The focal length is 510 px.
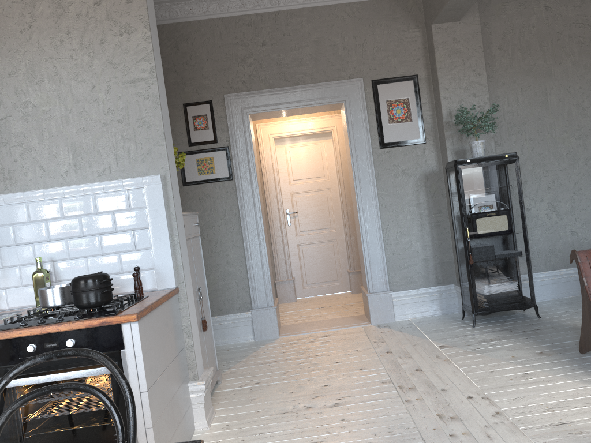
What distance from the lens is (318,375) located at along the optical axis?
3.70 m

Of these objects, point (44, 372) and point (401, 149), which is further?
point (401, 149)

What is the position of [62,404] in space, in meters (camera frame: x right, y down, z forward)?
(-1.12, 0.80, 2.25)

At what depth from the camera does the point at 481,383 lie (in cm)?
316

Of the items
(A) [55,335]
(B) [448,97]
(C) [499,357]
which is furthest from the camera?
(B) [448,97]

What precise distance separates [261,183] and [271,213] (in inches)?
16.2

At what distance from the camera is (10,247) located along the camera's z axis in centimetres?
292

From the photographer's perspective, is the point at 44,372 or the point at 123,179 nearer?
the point at 44,372

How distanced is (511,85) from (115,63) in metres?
3.75

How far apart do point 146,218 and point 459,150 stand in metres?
3.07

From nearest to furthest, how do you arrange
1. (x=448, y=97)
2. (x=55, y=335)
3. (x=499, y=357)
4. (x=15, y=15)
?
(x=55, y=335)
(x=15, y=15)
(x=499, y=357)
(x=448, y=97)

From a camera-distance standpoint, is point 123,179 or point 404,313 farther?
point 404,313

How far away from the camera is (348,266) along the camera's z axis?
22.8 ft

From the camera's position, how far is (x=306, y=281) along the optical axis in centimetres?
699

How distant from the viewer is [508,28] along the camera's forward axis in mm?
5024

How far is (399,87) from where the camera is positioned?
4993 millimetres

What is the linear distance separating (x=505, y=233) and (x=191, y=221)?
2.66m

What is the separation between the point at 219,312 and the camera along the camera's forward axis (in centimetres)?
499

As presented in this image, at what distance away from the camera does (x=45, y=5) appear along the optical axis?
294cm

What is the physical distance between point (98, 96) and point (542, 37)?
420 centimetres

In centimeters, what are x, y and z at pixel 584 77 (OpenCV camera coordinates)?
(264, -143, 506)

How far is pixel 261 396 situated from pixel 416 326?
1.85m

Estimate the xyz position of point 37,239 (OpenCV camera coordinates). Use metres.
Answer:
(-1.61, 0.10, 2.93)
